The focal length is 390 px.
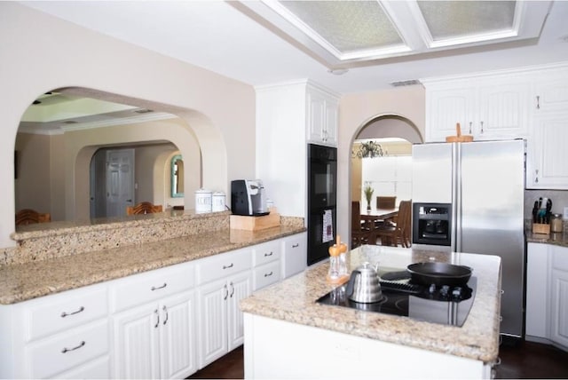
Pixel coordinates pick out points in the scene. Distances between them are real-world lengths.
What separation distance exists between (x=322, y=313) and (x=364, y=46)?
1185mm

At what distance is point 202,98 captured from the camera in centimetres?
337

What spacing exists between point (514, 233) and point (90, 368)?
3.00 m

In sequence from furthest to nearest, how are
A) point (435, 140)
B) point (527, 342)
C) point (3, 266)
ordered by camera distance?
point (435, 140)
point (527, 342)
point (3, 266)

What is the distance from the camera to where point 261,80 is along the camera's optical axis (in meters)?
3.79

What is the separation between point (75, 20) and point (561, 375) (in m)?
3.88

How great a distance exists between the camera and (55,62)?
2.30 metres

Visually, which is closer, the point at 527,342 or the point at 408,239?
the point at 527,342

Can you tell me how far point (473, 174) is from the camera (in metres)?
3.19

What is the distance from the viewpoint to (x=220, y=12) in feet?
7.32

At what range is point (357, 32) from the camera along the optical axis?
5.37 feet

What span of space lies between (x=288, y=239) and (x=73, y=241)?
1778 millimetres

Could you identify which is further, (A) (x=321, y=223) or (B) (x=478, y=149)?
(A) (x=321, y=223)

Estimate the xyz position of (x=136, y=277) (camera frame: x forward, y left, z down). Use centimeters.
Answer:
(213, 80, 48)

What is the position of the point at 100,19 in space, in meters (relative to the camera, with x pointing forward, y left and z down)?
(2.33, 1.09, -1.02)

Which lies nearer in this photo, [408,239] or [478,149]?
[478,149]

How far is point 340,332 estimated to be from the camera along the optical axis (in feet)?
4.25

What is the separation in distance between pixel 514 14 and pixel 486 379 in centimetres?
131

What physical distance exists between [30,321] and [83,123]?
5.65 m

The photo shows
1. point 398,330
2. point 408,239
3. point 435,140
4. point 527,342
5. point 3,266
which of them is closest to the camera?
point 398,330

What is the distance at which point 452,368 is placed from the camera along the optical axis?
1131 millimetres

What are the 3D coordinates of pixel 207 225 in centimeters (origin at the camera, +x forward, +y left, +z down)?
(343, 67, 31)

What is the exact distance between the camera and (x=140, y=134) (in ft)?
20.3
